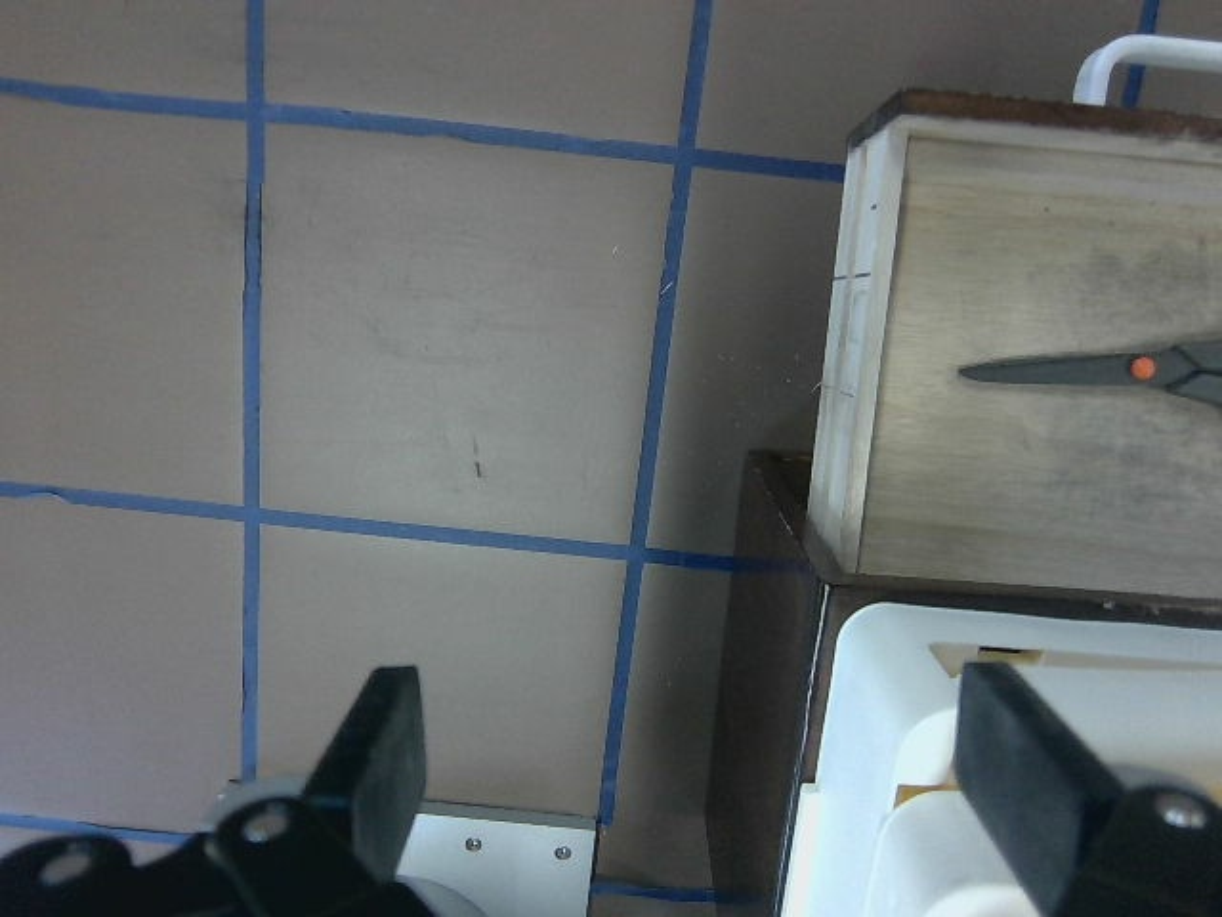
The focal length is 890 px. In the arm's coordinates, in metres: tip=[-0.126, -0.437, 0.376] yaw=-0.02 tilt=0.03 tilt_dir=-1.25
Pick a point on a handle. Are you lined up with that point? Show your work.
Handle: pixel (1135, 48)
Spot straight below the gripper: (652, 369)
Gap right in the image ≈ 0.187 m
Gap up in the image ≈ 0.144 m
Image right, in the arm's axes = (cos(yaw), sin(yaw)) = (cos(-0.02), sin(-0.02)) = (1.000, -0.020)
Image up, in the arm's axes = (-sin(yaw), cos(yaw)) = (0.020, 1.000)
Move = gap right × image right + gap up × image up = 0.187 × (1.000, -0.020) + 0.144 × (0.020, 1.000) = (0.190, 0.140) m
Goal = tip + move = (-0.126, -0.437) + (0.190, 0.140) = (0.064, -0.297) m
Length of the move = √(0.190² + 0.140²) = 0.236 m
Lined up (within 0.02 m)? 0.236 ≥ 0.02, so no
